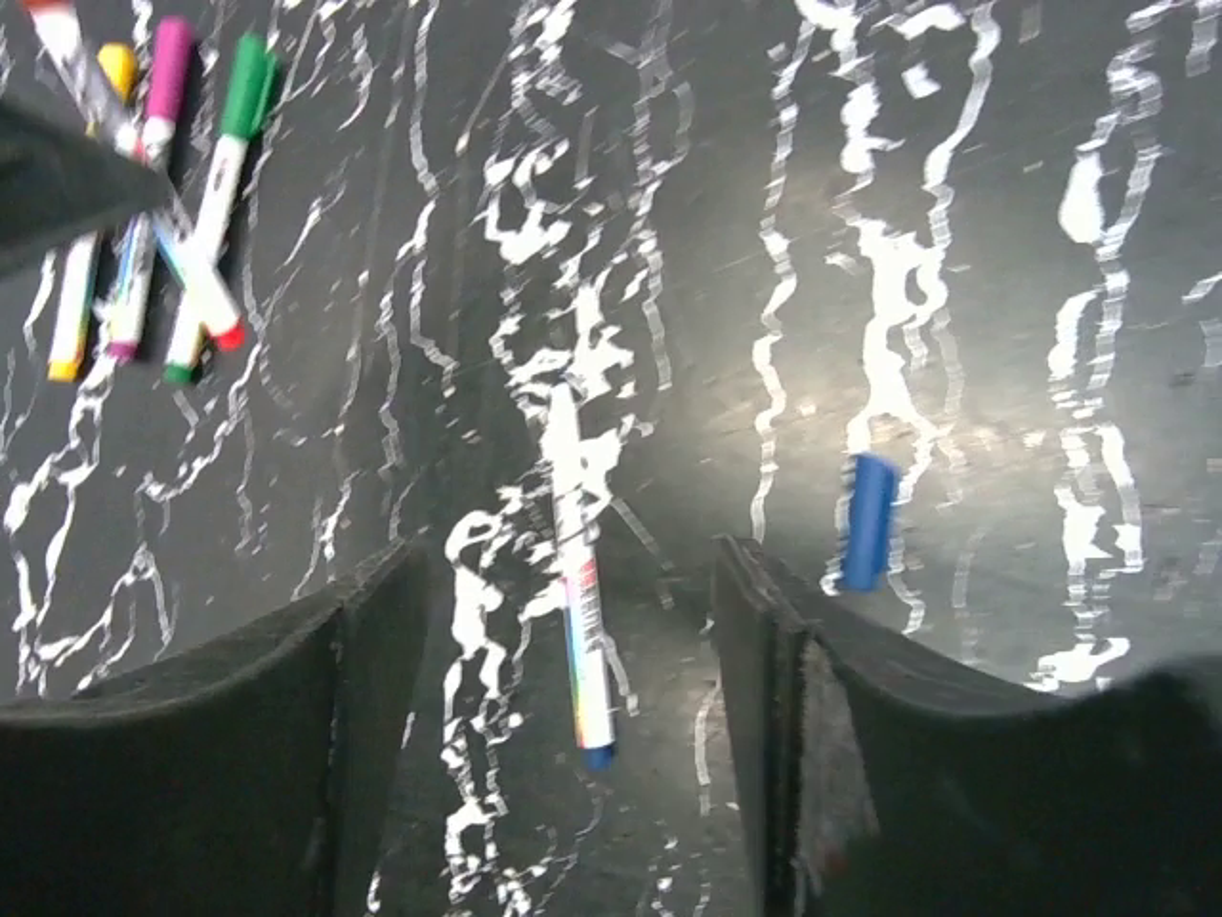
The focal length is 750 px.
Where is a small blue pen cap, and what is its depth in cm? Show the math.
Pixel: (875, 478)
Edge pixels: (863, 591), (877, 458)
Apparent span = √((877 - 863)² + (591 - 458)²) = 134 px
Actual span ≈ 4.1 cm
Depth = focal length · actual span / apparent span = 750 · 4.1 / 134 = 22.9 cm
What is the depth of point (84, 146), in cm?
19.3
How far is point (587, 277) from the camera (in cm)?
26.5
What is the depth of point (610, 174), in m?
0.265
